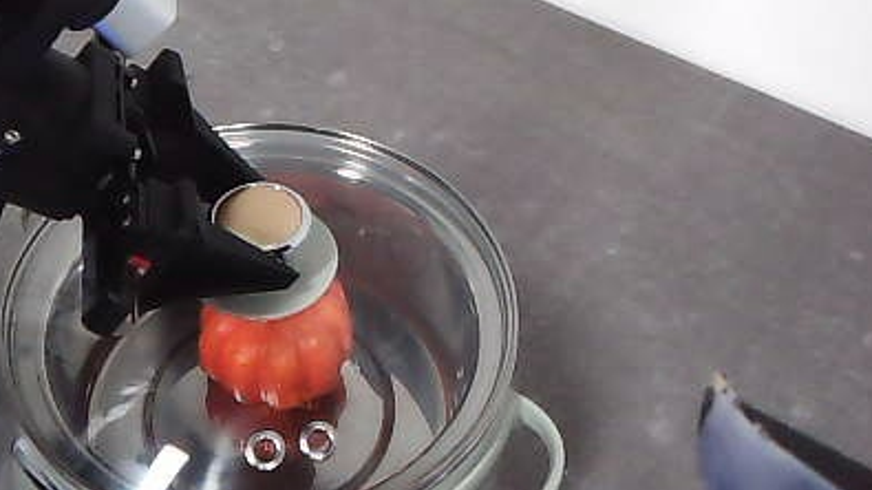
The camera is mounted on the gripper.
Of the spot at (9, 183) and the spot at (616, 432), the spot at (616, 432) is lower.
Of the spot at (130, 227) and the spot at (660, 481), the spot at (660, 481) is lower.
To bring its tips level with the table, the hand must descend 39.2 cm.
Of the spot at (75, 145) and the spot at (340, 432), the spot at (340, 432) is lower.
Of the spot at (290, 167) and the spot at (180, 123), the spot at (180, 123) is higher.
